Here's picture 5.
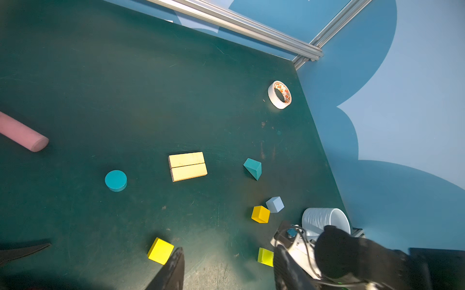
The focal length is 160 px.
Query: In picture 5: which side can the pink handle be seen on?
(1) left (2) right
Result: 1
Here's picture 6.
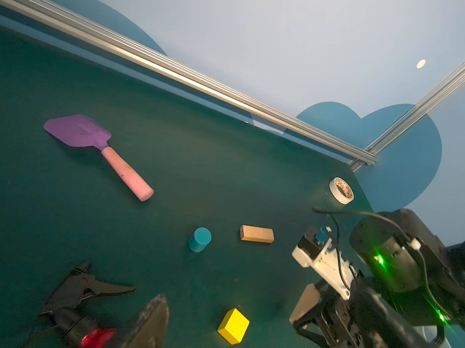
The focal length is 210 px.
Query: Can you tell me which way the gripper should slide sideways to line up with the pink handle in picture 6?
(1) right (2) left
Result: 2
